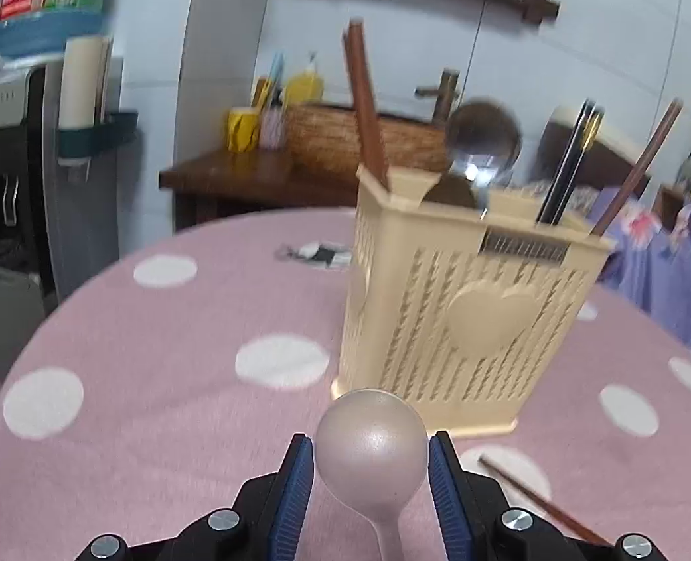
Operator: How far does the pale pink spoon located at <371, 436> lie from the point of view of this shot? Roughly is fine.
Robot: Roughly 112 mm.
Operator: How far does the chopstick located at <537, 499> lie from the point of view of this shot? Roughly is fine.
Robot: Roughly 211 mm.
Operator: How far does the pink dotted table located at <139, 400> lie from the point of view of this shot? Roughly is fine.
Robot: Roughly 243 mm.
